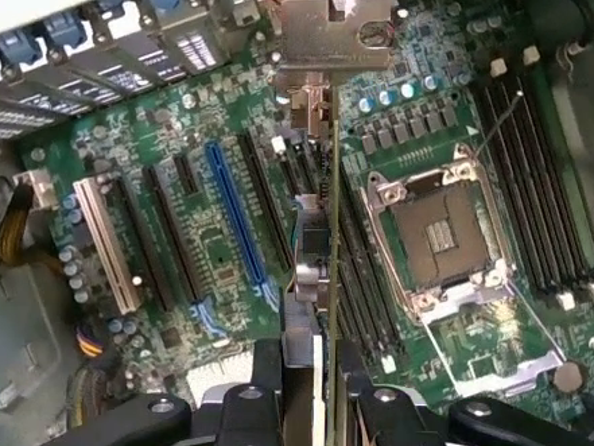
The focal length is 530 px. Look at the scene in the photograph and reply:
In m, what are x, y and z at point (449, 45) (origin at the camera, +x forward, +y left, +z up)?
(0.324, -0.092, 0.108)

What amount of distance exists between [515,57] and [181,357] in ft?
0.907

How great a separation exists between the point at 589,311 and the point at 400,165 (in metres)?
0.153

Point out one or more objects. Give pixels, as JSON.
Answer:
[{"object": "gpu", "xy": [334, 218]}]

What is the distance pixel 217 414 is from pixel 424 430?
41mm

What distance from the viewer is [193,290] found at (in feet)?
1.064

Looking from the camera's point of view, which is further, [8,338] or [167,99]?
[167,99]

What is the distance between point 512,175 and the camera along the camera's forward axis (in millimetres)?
333

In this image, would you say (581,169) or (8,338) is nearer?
(8,338)

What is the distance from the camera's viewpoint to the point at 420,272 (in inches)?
13.19

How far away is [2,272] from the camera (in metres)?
0.275

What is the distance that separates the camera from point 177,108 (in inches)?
12.64

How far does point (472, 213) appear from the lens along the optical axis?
33.4 cm

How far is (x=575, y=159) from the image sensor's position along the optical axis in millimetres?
332

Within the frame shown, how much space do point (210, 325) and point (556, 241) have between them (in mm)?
220

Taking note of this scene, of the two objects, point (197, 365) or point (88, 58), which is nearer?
point (88, 58)

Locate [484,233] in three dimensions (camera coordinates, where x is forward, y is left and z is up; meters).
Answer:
(0.337, -0.116, -0.007)

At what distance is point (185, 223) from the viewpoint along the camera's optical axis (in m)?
0.328
